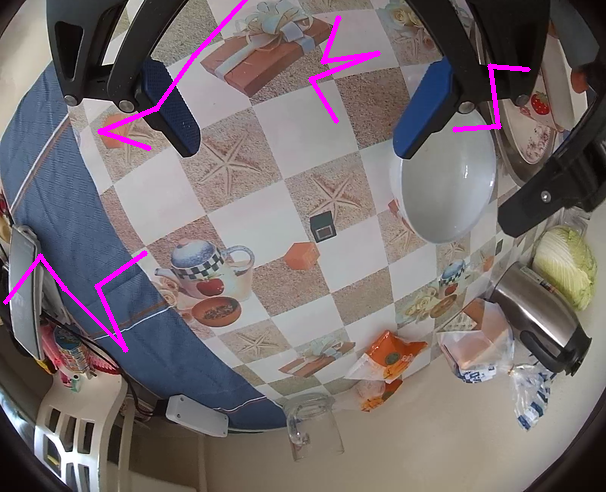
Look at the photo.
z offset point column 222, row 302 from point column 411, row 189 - 0.036 metres.
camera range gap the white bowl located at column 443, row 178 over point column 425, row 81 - 0.111 metres.
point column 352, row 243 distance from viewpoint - 0.210 metres.
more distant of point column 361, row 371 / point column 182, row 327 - Point column 361, row 371.
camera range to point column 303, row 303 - 0.226 metres.
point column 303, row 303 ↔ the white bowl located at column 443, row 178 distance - 0.182 metres.
